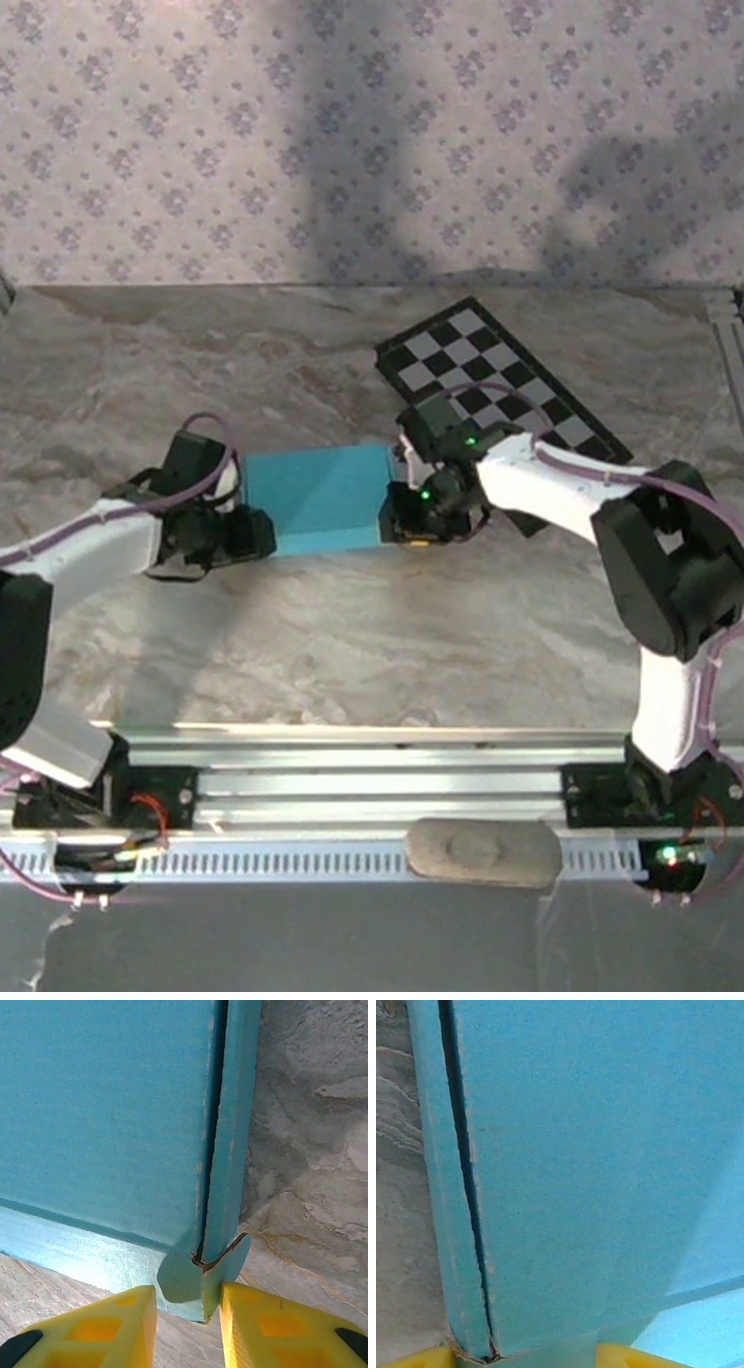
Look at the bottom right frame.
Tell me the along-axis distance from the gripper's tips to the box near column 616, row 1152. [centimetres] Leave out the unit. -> 2.1
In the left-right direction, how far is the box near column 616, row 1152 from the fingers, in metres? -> 0.021 right
